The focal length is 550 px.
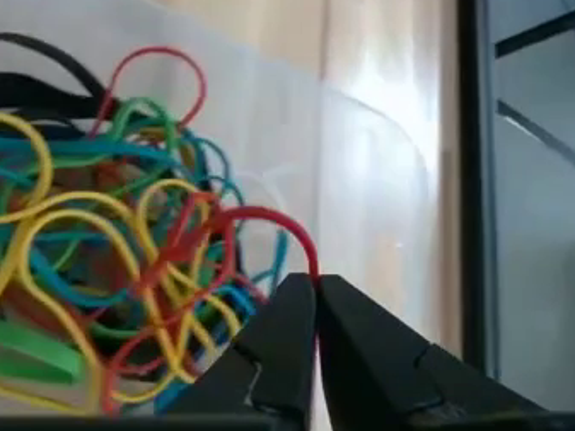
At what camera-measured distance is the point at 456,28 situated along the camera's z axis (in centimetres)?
43.4

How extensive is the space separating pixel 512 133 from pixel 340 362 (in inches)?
91.69

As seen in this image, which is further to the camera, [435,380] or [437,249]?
[437,249]

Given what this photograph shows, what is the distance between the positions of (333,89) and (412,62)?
8.9 cm

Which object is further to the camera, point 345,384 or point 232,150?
point 232,150

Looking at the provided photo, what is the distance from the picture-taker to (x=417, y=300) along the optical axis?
0.35 metres

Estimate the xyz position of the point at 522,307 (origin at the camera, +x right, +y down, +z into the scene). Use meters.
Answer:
(0.857, 0.336, 2.041)

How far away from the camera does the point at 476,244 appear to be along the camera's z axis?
38.1cm

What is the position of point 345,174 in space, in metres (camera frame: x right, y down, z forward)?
(0.034, -0.024, 0.325)

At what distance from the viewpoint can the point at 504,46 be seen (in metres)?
1.59

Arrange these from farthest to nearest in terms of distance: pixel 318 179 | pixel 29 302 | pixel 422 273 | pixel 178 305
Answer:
pixel 422 273, pixel 318 179, pixel 178 305, pixel 29 302

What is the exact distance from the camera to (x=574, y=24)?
4.716ft

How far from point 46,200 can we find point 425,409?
13.0 centimetres

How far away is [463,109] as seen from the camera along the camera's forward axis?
415 millimetres

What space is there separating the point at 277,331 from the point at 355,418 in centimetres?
1.8

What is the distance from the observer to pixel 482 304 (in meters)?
0.37

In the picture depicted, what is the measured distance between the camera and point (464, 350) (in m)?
0.36
